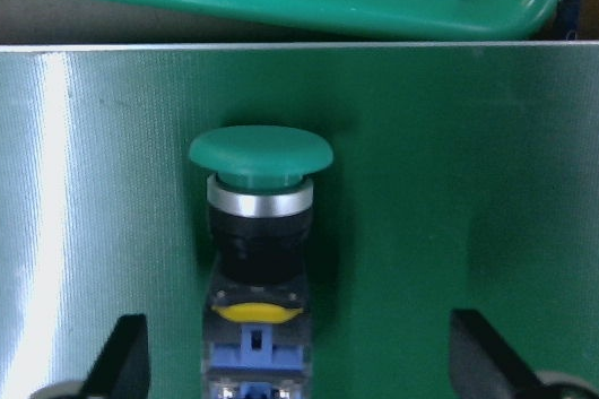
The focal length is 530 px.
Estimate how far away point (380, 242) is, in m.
0.165
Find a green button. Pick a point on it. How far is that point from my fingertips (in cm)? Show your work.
Where the fingertips would meet: pixel (295, 326), depth ≈ 16.0 cm
Green button: pixel (252, 158), depth ≈ 14.4 cm
Ahead = object depth - fingertip depth = 14.4 - 16.0 = -1.6 cm
Right of the fingertips ≈ -1.3 cm
Down from the fingertips ≈ -5.2 cm
Straight-line distance = √(ahead² + right² + down²) = √((-1.6)² + (-1.3)² + (-5.2)²) = 5.6 cm
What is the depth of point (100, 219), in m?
0.165
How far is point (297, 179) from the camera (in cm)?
14.9
